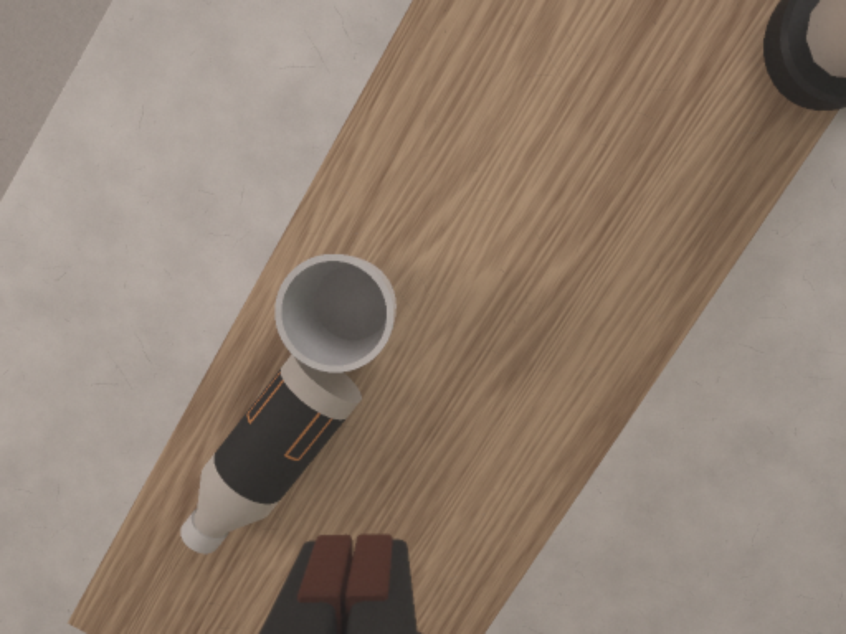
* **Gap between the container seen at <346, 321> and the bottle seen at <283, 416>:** 1.1 centimetres
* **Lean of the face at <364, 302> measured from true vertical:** 90 deg
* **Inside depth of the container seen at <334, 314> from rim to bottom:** 6.9 centimetres
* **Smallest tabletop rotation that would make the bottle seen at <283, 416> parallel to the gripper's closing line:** 51 deg
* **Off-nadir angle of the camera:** 7 deg
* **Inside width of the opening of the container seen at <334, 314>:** 6.3 centimetres
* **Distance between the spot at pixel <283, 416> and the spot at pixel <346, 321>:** 8.3 centimetres
